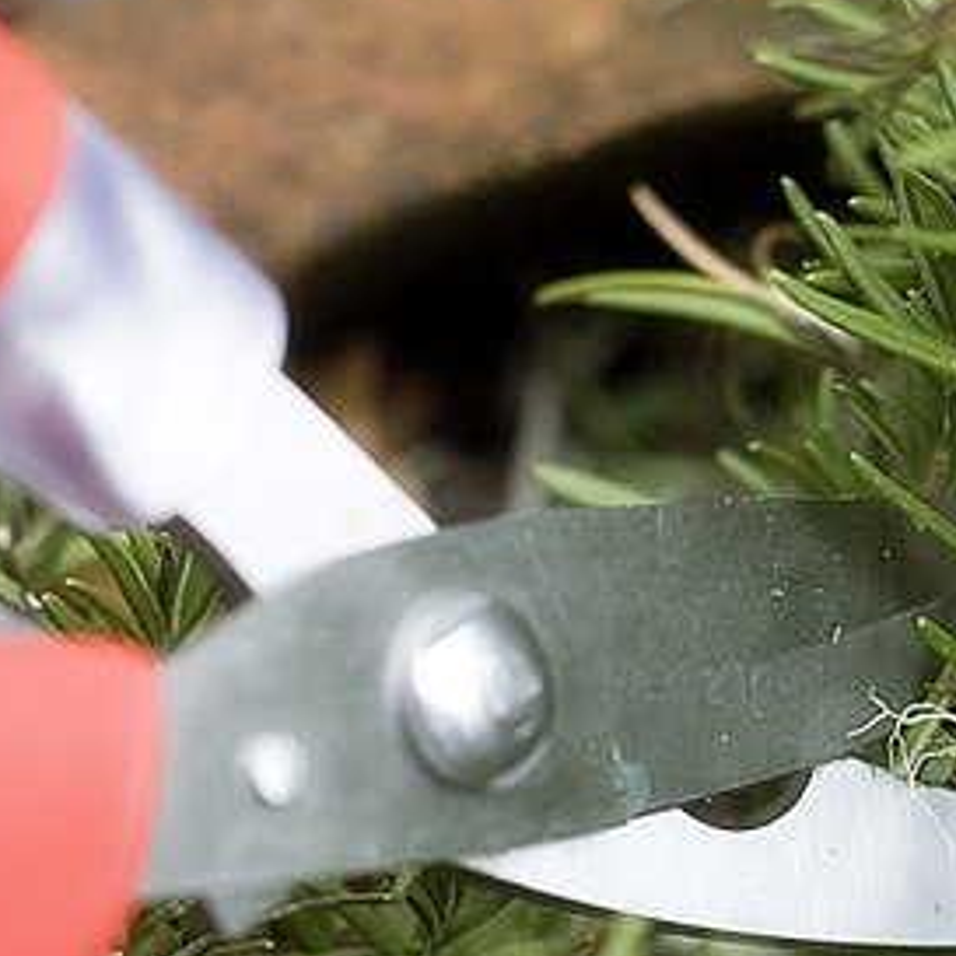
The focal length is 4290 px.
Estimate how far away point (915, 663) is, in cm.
30.1
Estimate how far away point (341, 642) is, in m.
0.266
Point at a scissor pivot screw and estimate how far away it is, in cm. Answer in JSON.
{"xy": [470, 691], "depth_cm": 27.1}
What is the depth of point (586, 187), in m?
0.395
